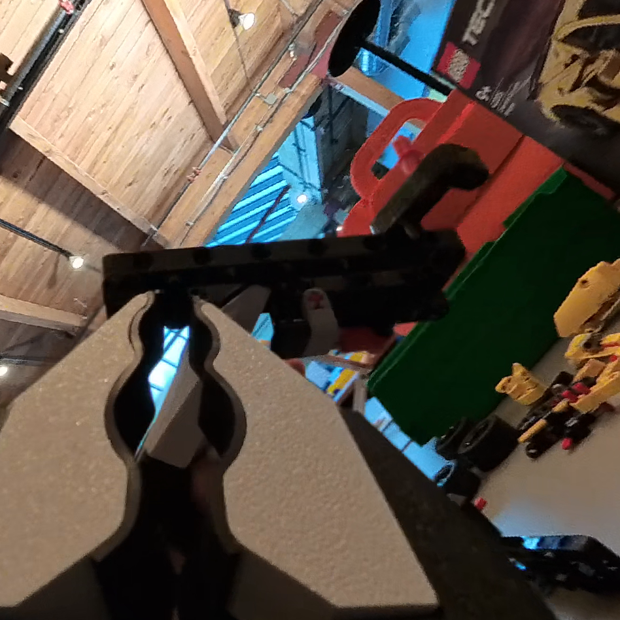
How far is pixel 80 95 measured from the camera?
3.571 metres

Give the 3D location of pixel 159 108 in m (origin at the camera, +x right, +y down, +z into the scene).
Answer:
(-1.360, -1.690, 4.523)

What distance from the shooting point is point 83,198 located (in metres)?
4.278

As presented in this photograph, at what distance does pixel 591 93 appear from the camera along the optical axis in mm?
519

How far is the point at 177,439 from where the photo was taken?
15.4cm

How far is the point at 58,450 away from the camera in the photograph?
77 mm

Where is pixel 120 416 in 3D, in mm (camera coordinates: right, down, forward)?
(-35, 20, 89)

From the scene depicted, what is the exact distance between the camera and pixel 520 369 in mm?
460

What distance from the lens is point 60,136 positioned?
3627 mm

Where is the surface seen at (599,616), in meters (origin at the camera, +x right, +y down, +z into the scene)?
(0.107, 0.122, 0.228)

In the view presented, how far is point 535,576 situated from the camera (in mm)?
268

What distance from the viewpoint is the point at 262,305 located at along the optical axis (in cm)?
15.1
